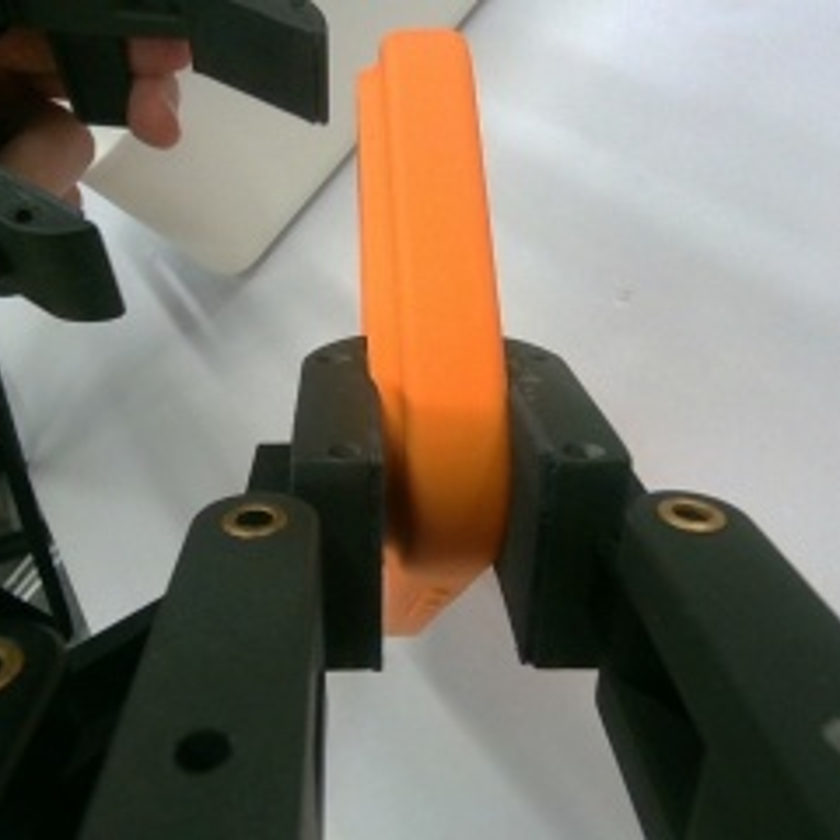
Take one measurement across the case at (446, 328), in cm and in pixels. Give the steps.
Real size ~ 1.9 cm
Edge pixels: (366, 335), (498, 324)
Apparent size = sqrt((498 - 366)**2 + (335 - 324)**2) = 132 px
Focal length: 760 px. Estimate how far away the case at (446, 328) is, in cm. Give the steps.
Distance = focal length * real size / apparent size = 760 * 1.9 / 132 = 10.9 cm
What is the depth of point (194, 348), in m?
0.374
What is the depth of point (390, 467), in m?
0.100
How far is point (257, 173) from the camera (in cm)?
33.6
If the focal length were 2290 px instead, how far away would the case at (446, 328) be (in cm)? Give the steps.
Distance = focal length * real size / apparent size = 2290 * 1.9 / 132 = 33.0 cm
